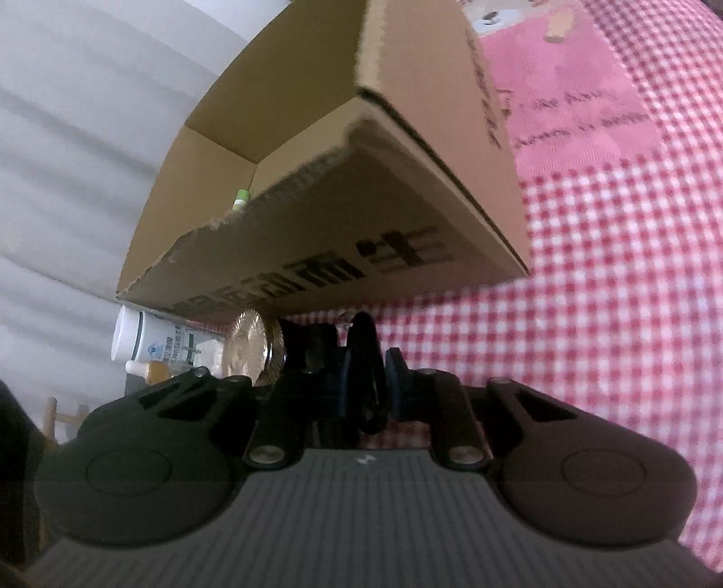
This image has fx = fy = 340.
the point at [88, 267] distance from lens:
90 cm
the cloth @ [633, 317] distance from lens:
9 cm
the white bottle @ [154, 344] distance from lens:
25 cm
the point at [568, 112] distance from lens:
14 cm
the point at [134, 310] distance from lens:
25 cm
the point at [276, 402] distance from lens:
8 cm
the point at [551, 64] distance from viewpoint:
16 cm
